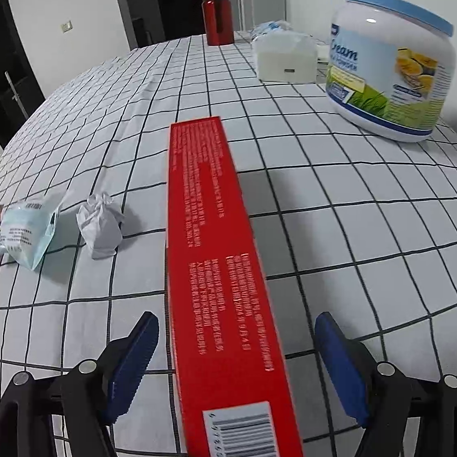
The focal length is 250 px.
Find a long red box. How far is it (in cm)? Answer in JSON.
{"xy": [222, 288], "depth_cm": 8.7}
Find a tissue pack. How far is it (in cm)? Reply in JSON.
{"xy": [285, 56], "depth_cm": 25.9}
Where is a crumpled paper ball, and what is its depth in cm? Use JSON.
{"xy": [100, 225], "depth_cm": 15.0}
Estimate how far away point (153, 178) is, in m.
0.197
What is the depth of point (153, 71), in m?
0.380
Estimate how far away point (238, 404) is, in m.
0.065
